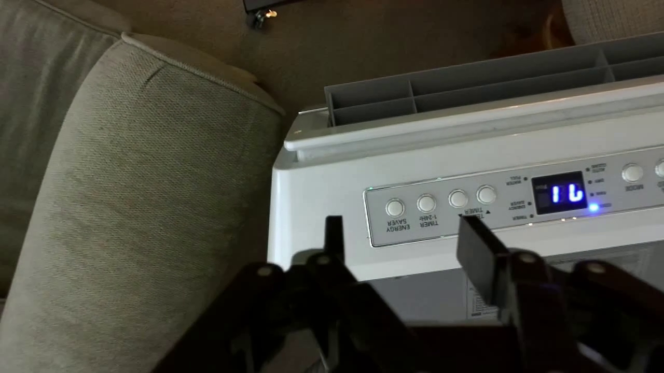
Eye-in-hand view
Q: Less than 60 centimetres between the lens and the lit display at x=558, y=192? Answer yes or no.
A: Yes.
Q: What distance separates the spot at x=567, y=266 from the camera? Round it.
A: Around 33 centimetres.
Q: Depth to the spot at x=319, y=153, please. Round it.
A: Around 33 centimetres.
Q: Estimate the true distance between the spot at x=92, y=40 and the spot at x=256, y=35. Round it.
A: Around 48 centimetres.
